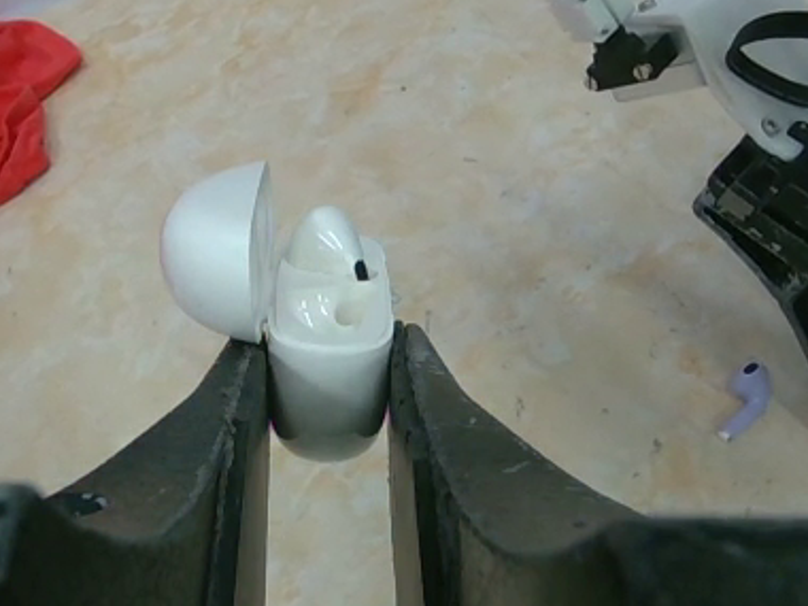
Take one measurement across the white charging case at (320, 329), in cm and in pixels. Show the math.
True size ≈ 4.8 cm
Edges: (206, 179), (384, 412)
Size in pixels = √((384 − 206)² + (412 − 179)²) = 293 px
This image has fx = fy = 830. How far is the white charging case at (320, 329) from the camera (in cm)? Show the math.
Distance from the camera = focal length × true size ÷ size in pixels = 830 × 4.8 ÷ 293 = 13.6 cm
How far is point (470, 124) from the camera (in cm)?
45.0
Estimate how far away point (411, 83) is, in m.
0.481
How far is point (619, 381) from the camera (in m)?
0.338
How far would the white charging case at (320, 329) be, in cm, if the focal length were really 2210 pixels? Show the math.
Distance from the camera = focal length × true size ÷ size in pixels = 2210 × 4.8 ÷ 293 = 36.2 cm
